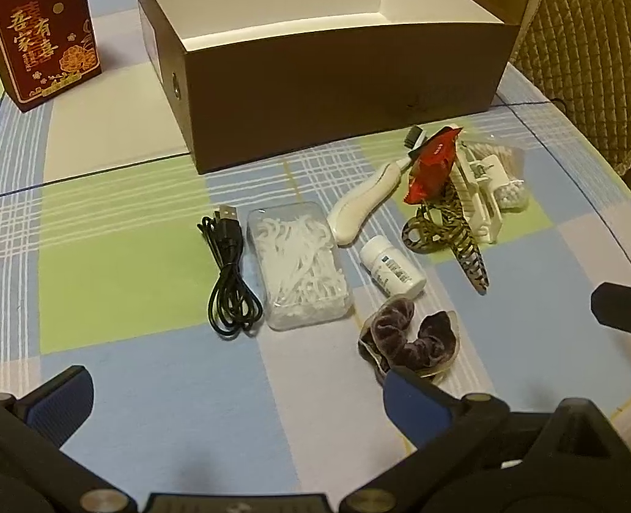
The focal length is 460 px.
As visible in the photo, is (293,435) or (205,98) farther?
(205,98)

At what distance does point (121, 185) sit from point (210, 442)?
231mm

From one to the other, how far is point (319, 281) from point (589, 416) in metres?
0.224

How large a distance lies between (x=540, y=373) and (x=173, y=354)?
26.3 centimetres

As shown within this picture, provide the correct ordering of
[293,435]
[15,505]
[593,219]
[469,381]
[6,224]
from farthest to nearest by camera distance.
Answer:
[593,219]
[6,224]
[469,381]
[293,435]
[15,505]

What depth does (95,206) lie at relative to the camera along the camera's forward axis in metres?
0.346

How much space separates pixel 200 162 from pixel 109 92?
0.177 m

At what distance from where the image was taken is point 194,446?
0.818 ft

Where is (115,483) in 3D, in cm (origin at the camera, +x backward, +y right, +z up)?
(-22.8, -11.4, -13.6)

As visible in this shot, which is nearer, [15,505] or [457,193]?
[15,505]

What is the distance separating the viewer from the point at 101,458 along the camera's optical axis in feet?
0.770

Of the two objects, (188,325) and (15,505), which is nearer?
(15,505)

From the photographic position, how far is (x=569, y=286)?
353 millimetres

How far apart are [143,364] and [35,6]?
1.171 ft

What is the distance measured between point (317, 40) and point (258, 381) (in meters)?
0.249

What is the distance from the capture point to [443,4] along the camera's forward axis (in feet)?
1.583

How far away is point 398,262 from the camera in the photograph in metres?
0.312

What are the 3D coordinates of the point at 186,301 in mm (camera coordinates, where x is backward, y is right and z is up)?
(-306, -89, -31)

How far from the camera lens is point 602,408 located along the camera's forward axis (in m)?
0.290

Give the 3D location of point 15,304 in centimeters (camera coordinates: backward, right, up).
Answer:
(-28.3, -21.9, -3.6)

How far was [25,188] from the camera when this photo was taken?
13.76 inches

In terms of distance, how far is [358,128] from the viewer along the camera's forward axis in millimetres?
420

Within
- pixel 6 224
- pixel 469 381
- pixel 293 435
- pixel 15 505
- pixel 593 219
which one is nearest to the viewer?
pixel 15 505
